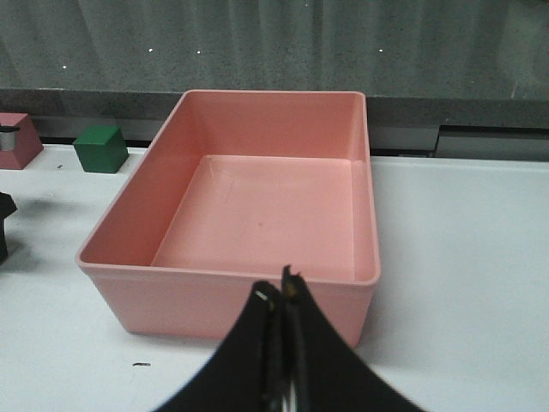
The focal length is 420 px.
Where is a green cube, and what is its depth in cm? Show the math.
Position in the image: (99, 146)
Edge pixels: (92, 126), (110, 173)
Apparent size = √((110 − 92)² + (173 − 126)²) = 50 px
Real size ≈ 7.2 cm
Depth = focal length × real size ÷ apparent size = 420 × 7.2 ÷ 50 = 60.5 cm
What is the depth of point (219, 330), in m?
0.377
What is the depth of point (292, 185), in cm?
56.3
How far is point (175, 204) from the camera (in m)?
0.528
